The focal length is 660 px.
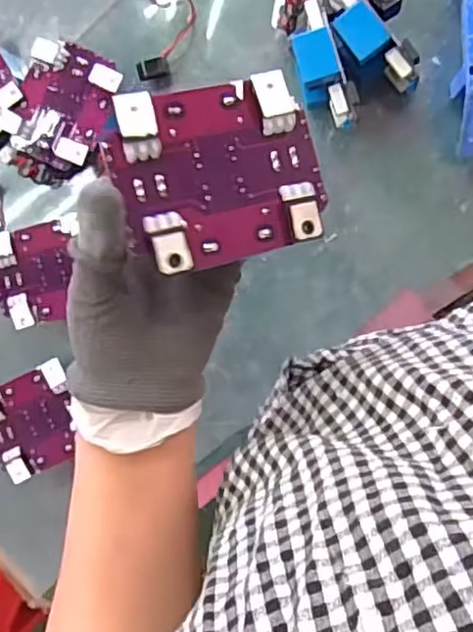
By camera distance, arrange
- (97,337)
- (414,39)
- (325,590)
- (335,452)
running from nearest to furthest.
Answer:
(325,590) → (335,452) → (97,337) → (414,39)

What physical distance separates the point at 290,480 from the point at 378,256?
0.313m

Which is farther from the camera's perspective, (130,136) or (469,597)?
(130,136)

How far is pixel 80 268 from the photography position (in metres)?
0.296

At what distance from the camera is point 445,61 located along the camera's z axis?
52.5 centimetres

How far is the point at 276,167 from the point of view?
31.0 centimetres

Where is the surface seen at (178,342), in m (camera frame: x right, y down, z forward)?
(-0.029, 0.013, 0.328)

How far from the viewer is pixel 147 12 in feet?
1.843

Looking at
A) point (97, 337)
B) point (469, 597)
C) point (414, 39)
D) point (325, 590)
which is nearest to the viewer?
point (469, 597)

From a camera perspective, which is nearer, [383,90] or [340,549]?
[340,549]

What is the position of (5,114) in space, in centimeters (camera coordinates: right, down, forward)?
(-19.5, -17.1, 54.4)

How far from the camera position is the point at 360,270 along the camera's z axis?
54.8 cm

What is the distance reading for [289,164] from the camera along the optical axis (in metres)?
0.311

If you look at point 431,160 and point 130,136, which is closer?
point 130,136

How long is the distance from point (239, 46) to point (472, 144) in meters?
0.214

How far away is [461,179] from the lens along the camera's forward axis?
53.8 cm

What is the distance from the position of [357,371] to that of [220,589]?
0.121 meters

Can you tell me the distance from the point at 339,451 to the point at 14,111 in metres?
0.424

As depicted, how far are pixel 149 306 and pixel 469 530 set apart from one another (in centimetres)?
18.7

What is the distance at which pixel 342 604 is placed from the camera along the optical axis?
7.79 inches

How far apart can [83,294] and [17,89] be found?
323 mm

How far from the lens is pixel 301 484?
0.267 meters

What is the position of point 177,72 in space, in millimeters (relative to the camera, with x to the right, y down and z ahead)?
(-51, -212, 555)
